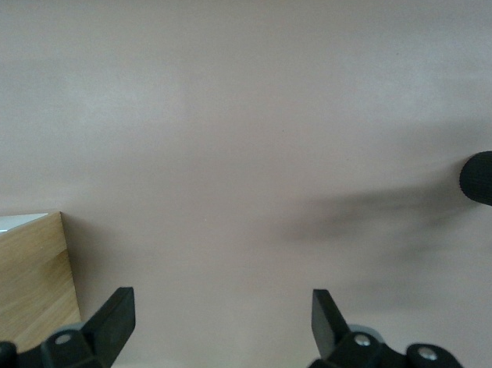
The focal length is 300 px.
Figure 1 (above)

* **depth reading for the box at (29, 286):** 19.1 in.
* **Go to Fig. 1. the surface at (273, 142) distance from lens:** 21.7 in.
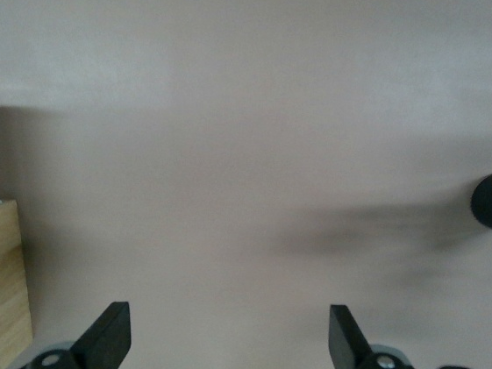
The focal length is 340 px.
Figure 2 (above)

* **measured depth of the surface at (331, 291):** 23.2 in.
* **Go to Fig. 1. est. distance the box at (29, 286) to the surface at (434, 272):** 28.9 in.
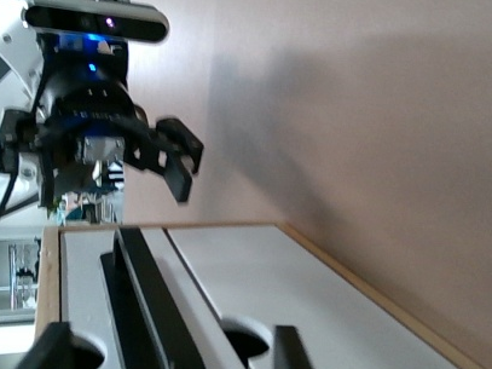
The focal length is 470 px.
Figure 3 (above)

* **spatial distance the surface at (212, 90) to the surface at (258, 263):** 13.9 in.
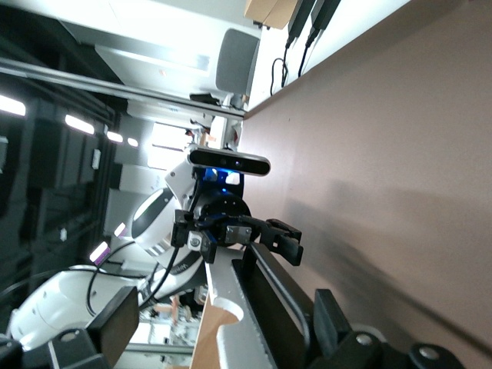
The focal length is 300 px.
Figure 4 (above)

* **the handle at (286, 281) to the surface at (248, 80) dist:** 84.2 in.
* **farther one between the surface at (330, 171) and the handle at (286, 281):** The surface at (330, 171).
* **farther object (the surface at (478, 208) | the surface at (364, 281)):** The surface at (364, 281).
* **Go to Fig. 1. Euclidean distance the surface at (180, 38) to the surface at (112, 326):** 20.0 in.
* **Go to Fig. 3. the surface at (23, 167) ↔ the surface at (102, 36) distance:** 5.1 in.
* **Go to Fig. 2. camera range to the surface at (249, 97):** 21.0 in.
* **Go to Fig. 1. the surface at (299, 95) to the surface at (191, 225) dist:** 12.3 in.
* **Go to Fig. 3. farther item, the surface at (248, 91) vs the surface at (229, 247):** The surface at (248, 91).
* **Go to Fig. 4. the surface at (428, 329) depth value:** 9.8 in.
